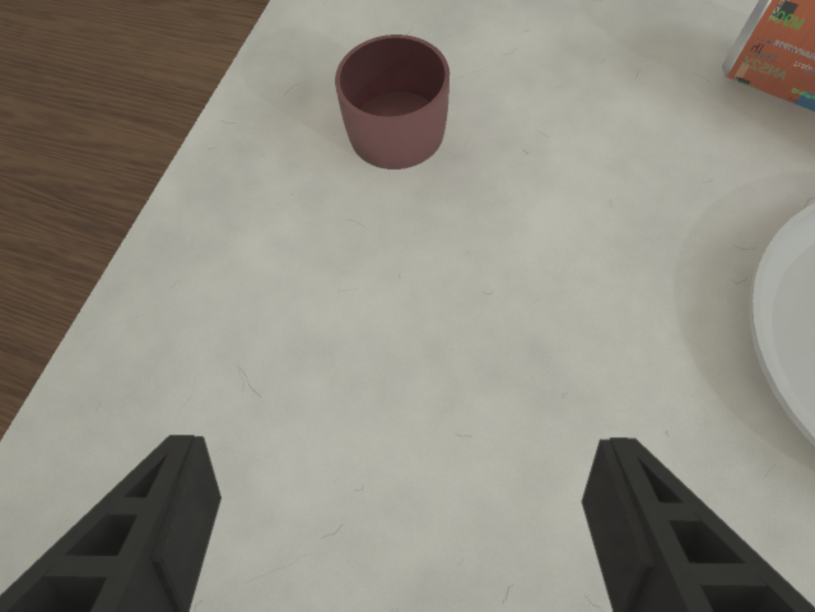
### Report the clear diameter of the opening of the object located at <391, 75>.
5.1 cm

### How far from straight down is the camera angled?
25°

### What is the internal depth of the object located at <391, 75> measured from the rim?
3.5 cm

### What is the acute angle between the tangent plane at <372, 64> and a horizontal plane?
89°

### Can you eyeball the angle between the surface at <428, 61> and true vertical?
1°

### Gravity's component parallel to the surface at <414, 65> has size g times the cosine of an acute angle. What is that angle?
2°

